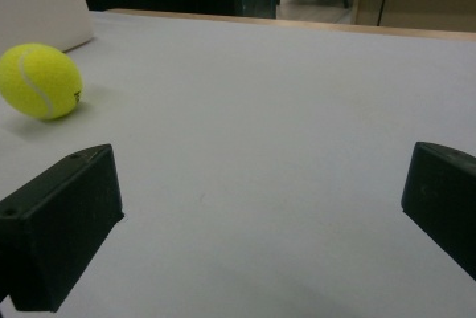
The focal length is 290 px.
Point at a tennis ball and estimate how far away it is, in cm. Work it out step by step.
Pixel: (39, 85)
Opposite edges: (38, 44), (38, 118)
Apparent span = 118 − 44 = 74 px
Real span ≈ 6.4 cm
Depth = focal length × real span ÷ apparent span = 290 × 6.4 ÷ 74 = 25.1 cm
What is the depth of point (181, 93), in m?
0.294
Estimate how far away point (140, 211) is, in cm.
17.7
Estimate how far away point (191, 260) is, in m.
0.148
